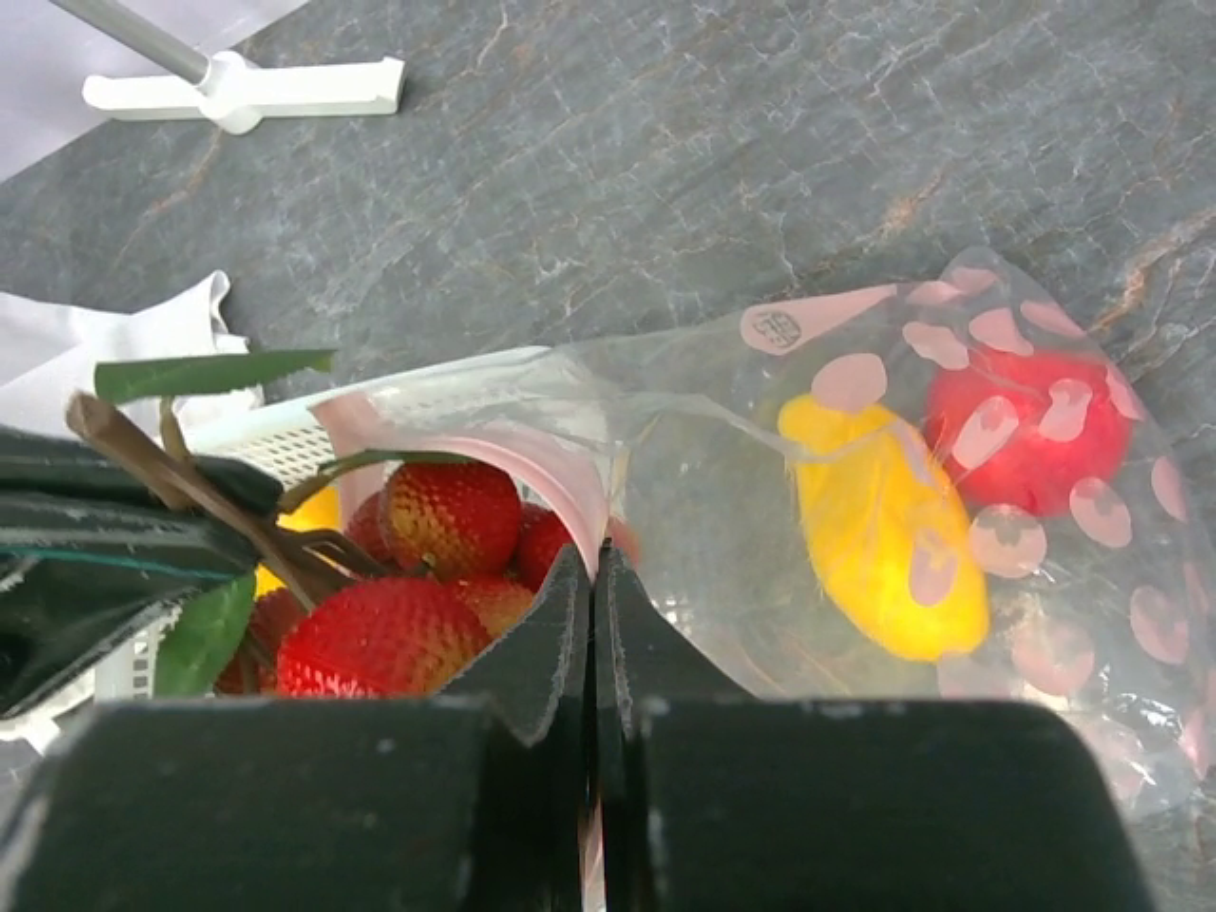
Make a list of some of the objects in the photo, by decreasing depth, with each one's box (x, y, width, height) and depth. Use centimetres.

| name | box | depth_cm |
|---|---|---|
| white cloth | [0, 272, 262, 165] | 58.9 |
| white plastic stand | [51, 0, 354, 135] | 58.2 |
| red fruit | [925, 348, 205, 169] | 30.5 |
| red strawberry | [277, 578, 213, 119] | 12.8 |

